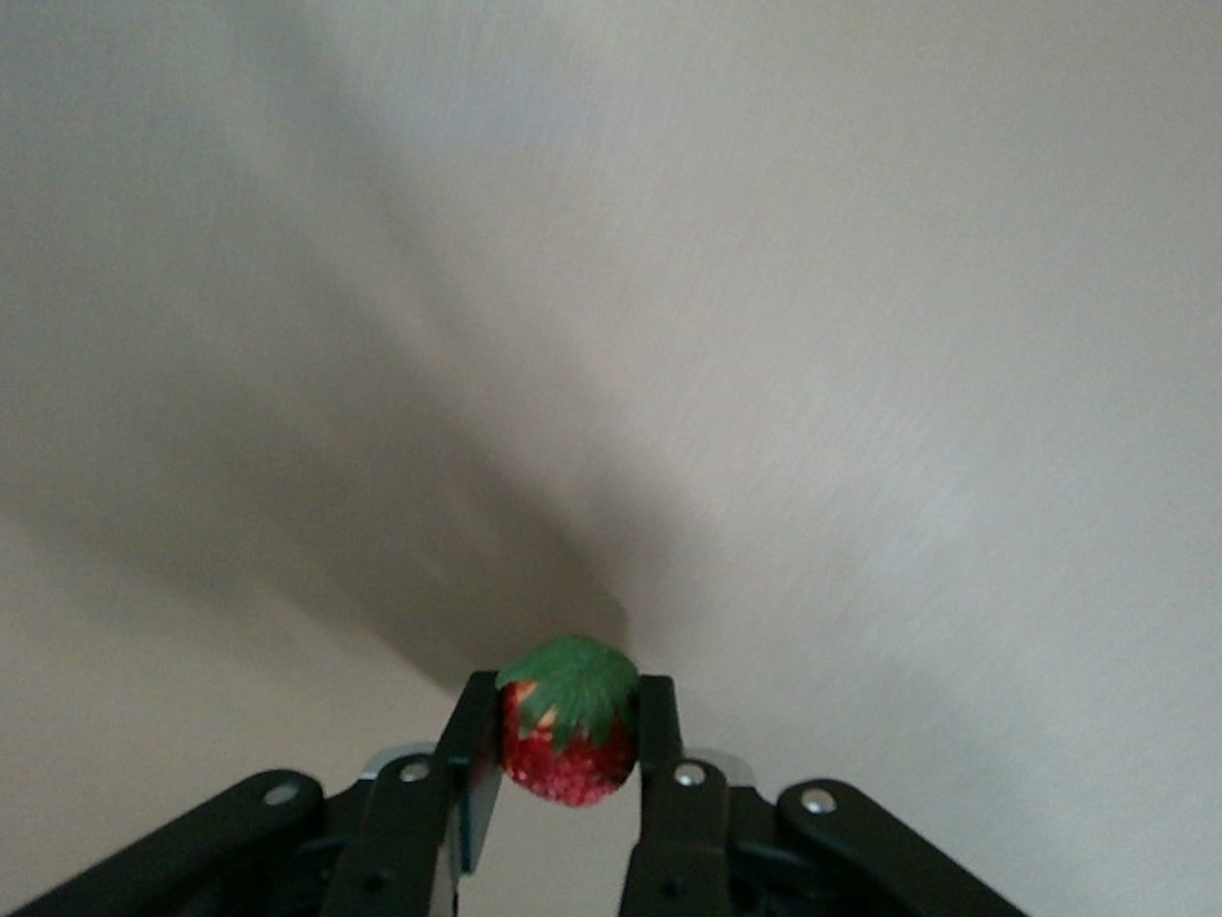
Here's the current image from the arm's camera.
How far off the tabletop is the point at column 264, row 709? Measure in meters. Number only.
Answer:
0.000
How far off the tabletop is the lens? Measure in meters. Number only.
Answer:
0.152
